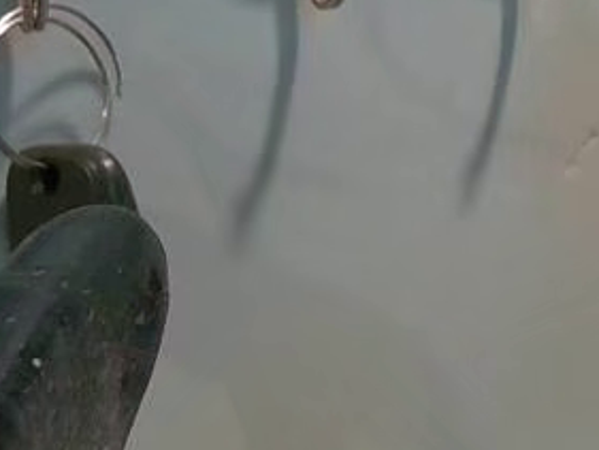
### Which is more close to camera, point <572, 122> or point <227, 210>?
Point <227, 210>

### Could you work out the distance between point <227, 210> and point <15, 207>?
45 mm

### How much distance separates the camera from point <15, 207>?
173 mm

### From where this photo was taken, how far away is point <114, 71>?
179 mm

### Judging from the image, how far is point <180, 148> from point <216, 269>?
29 mm

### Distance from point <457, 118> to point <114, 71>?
86 mm

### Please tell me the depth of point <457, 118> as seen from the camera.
216 mm

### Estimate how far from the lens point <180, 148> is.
189 mm

